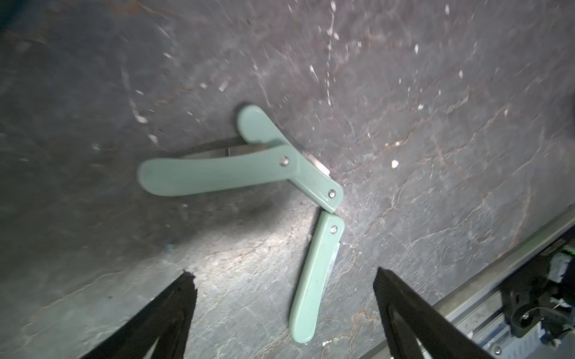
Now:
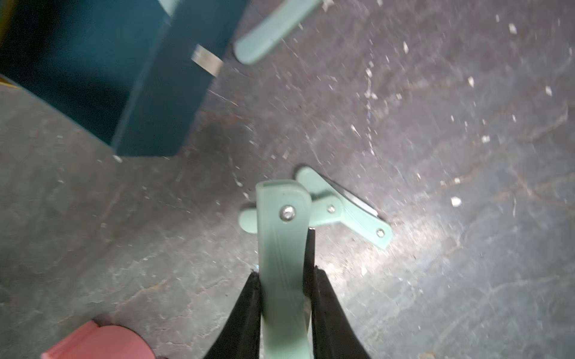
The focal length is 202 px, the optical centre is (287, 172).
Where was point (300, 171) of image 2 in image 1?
[244, 112]
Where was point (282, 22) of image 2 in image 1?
out of view
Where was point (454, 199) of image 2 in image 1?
[393, 162]
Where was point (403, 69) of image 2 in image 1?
[365, 15]
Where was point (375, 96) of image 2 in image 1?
[337, 36]
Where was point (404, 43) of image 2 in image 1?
out of view
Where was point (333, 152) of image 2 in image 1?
[286, 94]
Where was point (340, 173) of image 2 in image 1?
[293, 122]
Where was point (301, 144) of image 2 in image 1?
[246, 74]
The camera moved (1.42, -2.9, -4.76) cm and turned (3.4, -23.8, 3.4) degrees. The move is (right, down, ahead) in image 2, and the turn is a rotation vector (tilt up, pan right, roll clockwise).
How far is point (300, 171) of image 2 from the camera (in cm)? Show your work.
Same point in image 1: (244, 112)
Lens distortion: small
Without the rotation = (244, 112) rotated by (-3.4, 23.8, -3.4) degrees = (326, 125)
Parallax in y = 125 − 171 = -46 px
Pixels from centre = 125 − 172 = -47 px
Depth = (focal length × move down − pixels from centre × move ahead) ÷ parallax = (202 × (-2.9) − (-47) × (-4.76)) ÷ (-46) = (-585.8 − 223.72) ÷ (-46) = -809.52 ÷ (-46) = 17.6 cm
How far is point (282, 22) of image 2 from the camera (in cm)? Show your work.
Same point in image 1: out of view, so can't triangulate
Estimated depth ≈ 18.5 cm
